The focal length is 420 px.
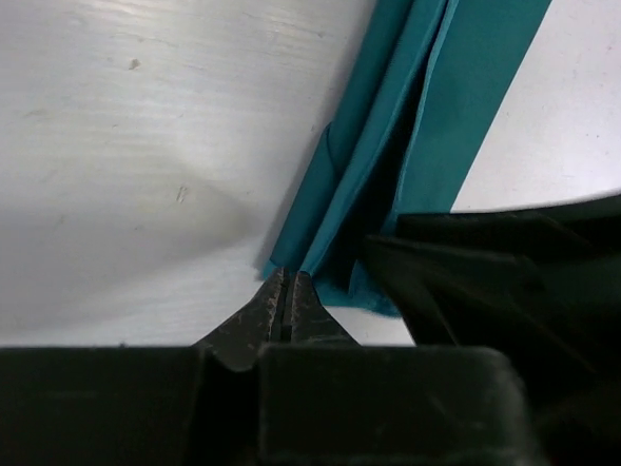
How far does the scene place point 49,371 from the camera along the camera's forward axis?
0.110 feet

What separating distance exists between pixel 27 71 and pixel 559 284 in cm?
14.9

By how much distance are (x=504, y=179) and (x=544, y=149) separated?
36 millimetres

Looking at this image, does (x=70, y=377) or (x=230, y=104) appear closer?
(x=70, y=377)

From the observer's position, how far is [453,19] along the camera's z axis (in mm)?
173

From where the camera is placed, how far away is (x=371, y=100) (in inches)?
6.47

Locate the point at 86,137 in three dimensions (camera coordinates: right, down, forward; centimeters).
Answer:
(-7.0, -3.0, 12.7)

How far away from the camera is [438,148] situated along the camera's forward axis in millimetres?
196

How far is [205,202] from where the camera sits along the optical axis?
0.155 meters

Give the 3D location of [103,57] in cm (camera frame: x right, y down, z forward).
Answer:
(-6.1, -5.2, 12.1)

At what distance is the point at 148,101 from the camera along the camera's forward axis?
0.434ft

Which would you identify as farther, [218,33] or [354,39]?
[354,39]

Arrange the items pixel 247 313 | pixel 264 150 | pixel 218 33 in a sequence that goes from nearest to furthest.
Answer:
pixel 247 313
pixel 218 33
pixel 264 150

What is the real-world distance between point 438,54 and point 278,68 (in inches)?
2.46

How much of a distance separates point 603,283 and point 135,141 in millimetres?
135

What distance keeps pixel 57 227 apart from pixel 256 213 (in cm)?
7.0

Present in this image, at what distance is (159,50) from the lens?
12.8 cm

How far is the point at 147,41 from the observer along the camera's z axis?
0.412ft

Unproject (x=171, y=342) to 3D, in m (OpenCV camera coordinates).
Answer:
(-0.058, 0.045, 0.170)

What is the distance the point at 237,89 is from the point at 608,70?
245 mm

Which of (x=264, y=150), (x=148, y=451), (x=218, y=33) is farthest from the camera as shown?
(x=264, y=150)

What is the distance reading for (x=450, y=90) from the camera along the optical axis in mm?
187

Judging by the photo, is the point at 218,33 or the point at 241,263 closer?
the point at 218,33
